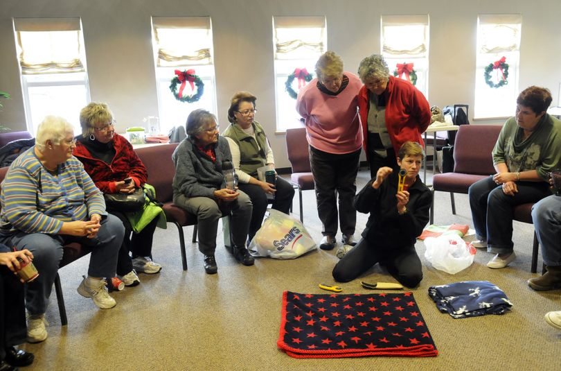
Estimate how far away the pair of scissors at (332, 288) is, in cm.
274.4
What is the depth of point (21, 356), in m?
2.105
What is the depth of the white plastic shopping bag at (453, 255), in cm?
301.6
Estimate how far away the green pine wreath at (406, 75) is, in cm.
689.8
